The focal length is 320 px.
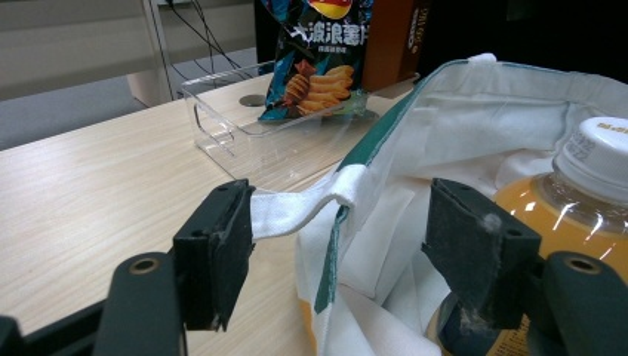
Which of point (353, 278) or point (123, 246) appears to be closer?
point (353, 278)

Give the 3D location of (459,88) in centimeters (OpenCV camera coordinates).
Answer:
(11.1, -6.7, 24.0)

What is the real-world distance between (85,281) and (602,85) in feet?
1.440

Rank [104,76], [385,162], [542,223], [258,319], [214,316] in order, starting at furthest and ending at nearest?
[104,76], [258,319], [385,162], [542,223], [214,316]

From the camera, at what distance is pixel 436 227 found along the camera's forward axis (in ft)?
0.318

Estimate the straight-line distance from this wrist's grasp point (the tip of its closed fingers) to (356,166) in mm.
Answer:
36

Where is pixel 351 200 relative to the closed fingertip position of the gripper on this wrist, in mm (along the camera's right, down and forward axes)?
(5, 3, 18)

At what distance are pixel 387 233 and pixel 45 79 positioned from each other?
1.580 meters

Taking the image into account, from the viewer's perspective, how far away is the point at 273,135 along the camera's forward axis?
0.943 ft

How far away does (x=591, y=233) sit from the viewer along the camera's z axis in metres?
0.112

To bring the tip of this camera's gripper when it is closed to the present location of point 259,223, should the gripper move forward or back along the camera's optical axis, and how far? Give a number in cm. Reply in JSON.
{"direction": "forward", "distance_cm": 3.1}

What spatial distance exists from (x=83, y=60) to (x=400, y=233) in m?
1.574

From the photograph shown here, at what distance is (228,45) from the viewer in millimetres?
1702

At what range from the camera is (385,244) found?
0.265m

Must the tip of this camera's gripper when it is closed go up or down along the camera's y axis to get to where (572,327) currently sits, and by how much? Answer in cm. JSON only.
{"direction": "down", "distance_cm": 1.7}

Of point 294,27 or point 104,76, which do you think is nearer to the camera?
point 294,27

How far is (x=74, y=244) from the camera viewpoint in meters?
0.270

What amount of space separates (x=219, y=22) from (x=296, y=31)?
4.791ft

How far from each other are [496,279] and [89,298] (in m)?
0.266

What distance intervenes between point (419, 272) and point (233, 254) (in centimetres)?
21.0

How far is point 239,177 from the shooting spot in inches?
13.38

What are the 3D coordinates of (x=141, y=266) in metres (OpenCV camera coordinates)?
(-0.035, 0.018, 0.066)

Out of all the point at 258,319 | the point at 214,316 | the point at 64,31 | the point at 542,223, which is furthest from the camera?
the point at 64,31

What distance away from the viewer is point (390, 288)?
0.235 meters

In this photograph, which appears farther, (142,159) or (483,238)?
(142,159)

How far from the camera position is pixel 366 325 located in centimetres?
18.8

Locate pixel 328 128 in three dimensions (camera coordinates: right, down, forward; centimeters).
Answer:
(1.7, -5.3, 34.6)
